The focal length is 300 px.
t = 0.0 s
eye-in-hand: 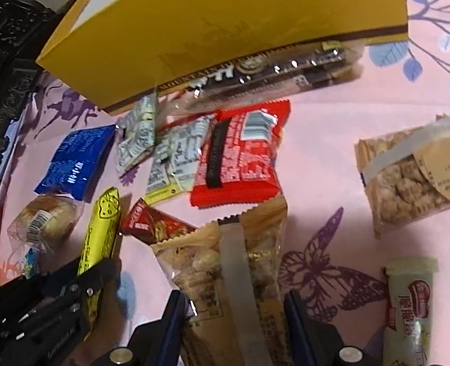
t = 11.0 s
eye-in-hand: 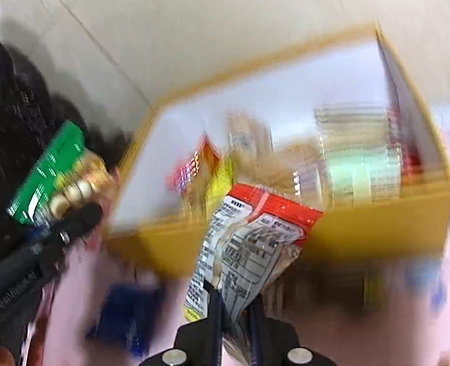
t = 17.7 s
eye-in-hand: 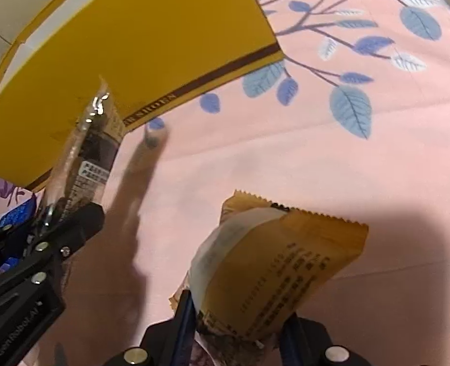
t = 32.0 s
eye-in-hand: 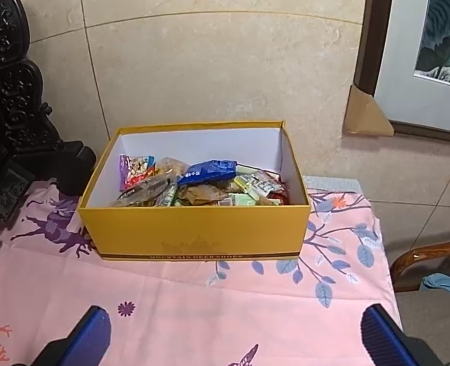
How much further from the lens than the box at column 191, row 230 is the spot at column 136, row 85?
The spot at column 136, row 85 sits 0.118 meters further back.

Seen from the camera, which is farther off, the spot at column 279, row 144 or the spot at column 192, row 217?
Probably the spot at column 279, row 144.

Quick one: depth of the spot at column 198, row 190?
Maybe 0.482 meters.

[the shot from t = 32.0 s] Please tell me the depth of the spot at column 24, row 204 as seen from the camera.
0.556 meters or so.

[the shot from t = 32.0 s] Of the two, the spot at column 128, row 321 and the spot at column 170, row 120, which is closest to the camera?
The spot at column 128, row 321 is closer to the camera.

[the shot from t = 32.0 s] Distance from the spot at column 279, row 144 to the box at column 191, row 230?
Roughly 0.270 meters in a straight line.

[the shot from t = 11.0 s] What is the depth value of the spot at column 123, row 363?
I'd say 0.322 meters.

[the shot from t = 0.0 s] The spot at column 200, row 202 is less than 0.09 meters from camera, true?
No.

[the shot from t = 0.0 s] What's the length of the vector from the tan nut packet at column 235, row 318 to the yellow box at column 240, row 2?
Looks like 0.203 meters.

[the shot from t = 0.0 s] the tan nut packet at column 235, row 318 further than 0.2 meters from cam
No.

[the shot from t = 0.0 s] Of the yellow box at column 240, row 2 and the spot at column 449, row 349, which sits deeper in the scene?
The yellow box at column 240, row 2, it's more distant.

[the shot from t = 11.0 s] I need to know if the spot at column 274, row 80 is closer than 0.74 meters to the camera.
Yes.

